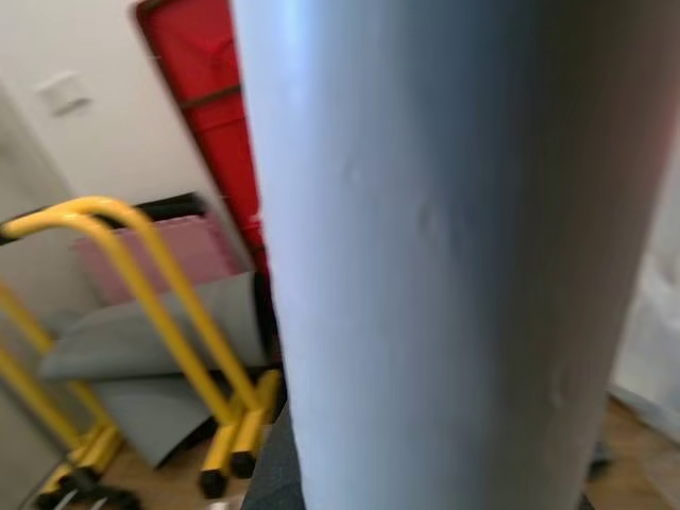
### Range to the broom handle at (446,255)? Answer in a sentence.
From where the picture was taken, the broom handle at (446,255) is about 61mm away.

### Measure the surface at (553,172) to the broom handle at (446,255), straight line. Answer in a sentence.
The actual distance between the surface at (553,172) and the broom handle at (446,255) is close to 18mm.

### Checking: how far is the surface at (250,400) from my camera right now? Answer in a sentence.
The distance between the lens and the surface at (250,400) is 1017mm.

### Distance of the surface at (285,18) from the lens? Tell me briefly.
The camera is separated from the surface at (285,18) by 51mm.

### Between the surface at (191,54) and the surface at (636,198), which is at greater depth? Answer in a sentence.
Of the surface at (191,54) and the surface at (636,198), the more distant from the viewpoint is the surface at (191,54).

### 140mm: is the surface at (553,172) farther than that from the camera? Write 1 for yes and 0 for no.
0

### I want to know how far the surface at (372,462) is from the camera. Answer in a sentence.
The distance between the camera and the surface at (372,462) comes out to 77mm.

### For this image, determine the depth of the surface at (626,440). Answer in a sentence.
Judging by eye, the surface at (626,440) is 779mm from the camera.

